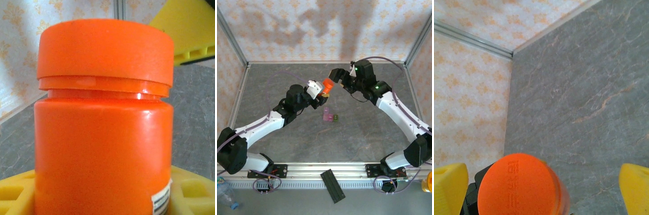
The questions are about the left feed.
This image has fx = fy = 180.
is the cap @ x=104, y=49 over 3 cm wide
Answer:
no
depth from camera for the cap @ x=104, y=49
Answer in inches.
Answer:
1.9 in
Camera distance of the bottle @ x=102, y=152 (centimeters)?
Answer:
5.0 cm
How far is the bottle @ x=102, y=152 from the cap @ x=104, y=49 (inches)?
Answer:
1.1 in
